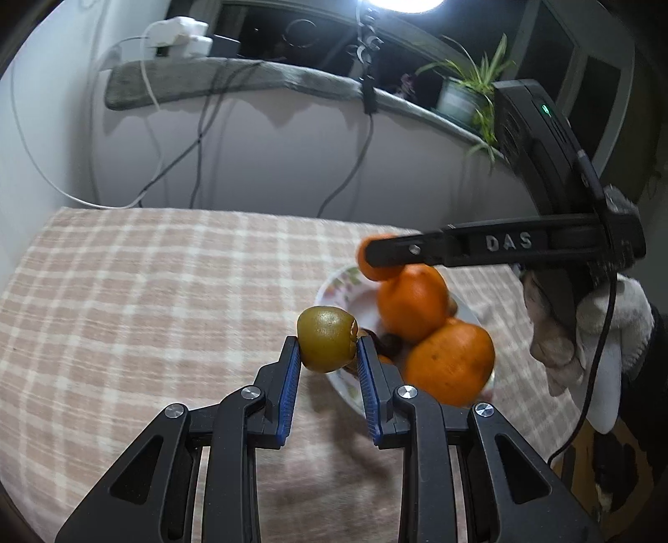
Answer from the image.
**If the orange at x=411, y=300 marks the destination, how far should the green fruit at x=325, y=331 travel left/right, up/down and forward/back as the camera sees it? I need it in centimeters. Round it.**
right by 7, up by 1, forward by 8

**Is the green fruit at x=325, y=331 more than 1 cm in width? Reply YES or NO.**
YES.

